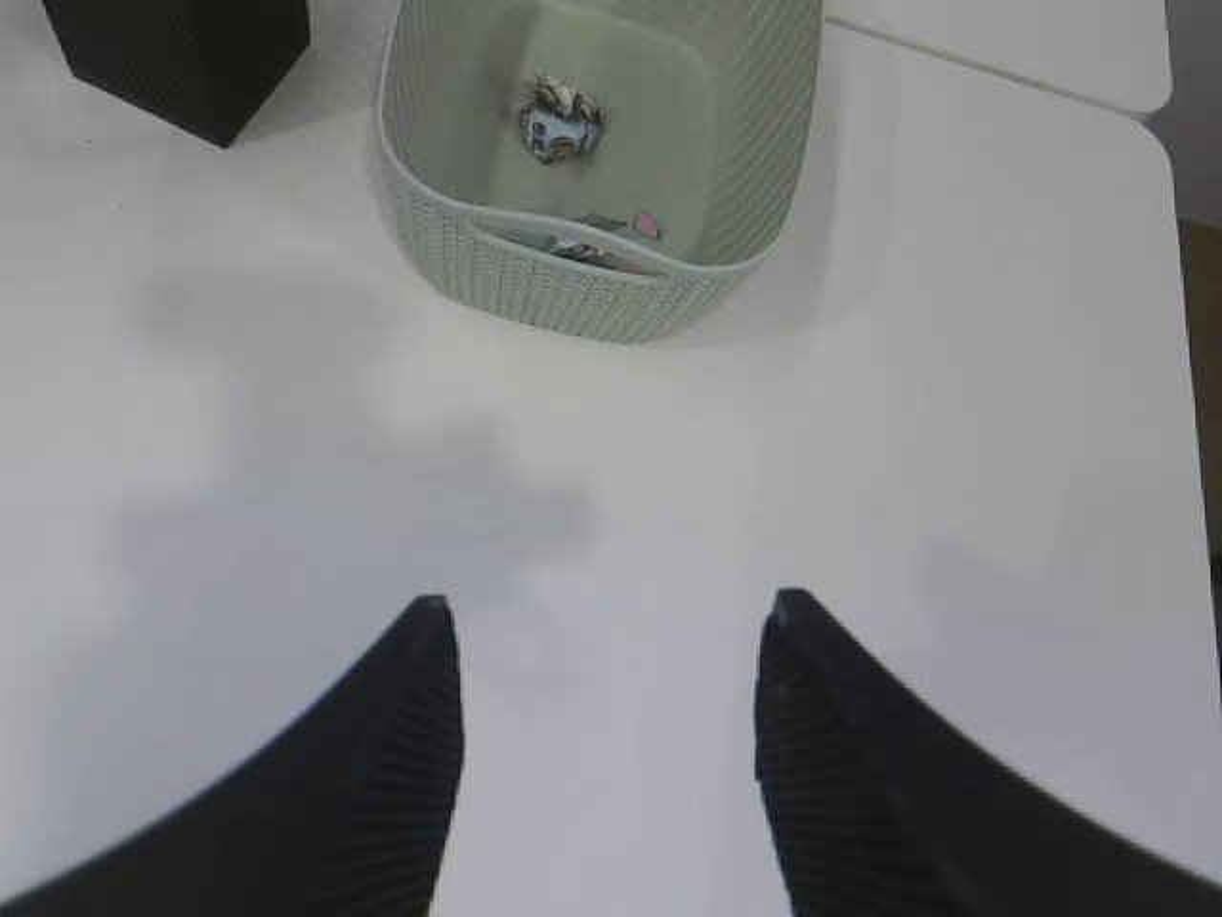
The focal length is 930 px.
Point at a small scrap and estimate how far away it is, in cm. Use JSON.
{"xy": [562, 119], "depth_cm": 42.2}
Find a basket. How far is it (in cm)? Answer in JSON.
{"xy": [701, 85], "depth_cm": 46.2}
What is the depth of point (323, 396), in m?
0.367
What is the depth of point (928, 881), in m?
0.065
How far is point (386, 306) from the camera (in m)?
0.387
